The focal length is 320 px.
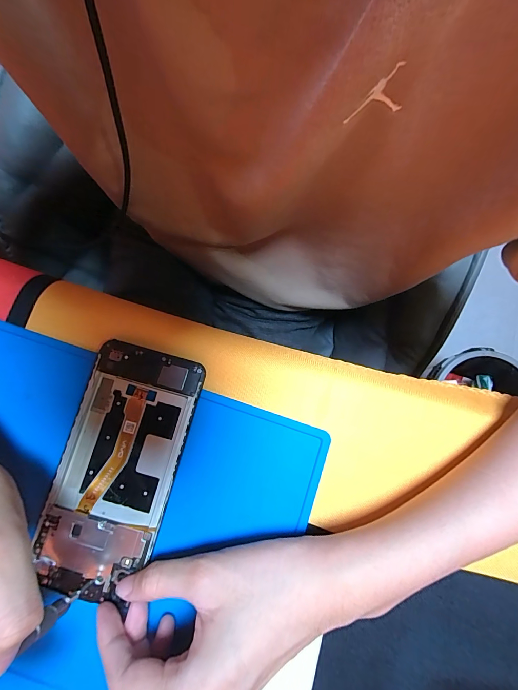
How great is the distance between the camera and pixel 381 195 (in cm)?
24.6

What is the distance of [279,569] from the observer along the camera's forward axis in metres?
0.16

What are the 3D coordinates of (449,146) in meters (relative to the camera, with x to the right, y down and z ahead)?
(0.109, -0.114, 0.186)

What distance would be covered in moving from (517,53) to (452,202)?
81mm

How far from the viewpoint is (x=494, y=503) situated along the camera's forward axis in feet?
0.54

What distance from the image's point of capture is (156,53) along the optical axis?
0.626 feet

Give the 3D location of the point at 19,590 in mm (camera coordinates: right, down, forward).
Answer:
(-94, 96, 127)

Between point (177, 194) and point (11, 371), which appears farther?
point (177, 194)

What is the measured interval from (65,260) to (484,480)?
0.60 m

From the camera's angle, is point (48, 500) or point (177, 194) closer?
point (48, 500)

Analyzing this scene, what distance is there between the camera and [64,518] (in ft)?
0.65

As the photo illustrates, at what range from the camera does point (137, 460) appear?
206 mm

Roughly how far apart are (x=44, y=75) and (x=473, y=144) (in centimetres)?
26.0

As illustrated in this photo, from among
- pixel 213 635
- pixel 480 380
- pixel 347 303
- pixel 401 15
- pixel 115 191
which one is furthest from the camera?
pixel 480 380

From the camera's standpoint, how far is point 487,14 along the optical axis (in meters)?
0.13

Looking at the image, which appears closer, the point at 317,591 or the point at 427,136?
the point at 317,591

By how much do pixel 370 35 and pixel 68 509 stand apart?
290 millimetres

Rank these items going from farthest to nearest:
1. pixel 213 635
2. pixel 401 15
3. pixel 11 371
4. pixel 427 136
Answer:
pixel 11 371
pixel 427 136
pixel 213 635
pixel 401 15

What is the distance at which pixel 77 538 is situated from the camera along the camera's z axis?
195 millimetres

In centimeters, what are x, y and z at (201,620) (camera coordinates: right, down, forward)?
(-2.9, 13.7, 16.2)

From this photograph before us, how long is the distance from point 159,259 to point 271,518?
0.40m

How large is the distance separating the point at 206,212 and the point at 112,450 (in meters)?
0.24

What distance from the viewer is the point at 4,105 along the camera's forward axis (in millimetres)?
421
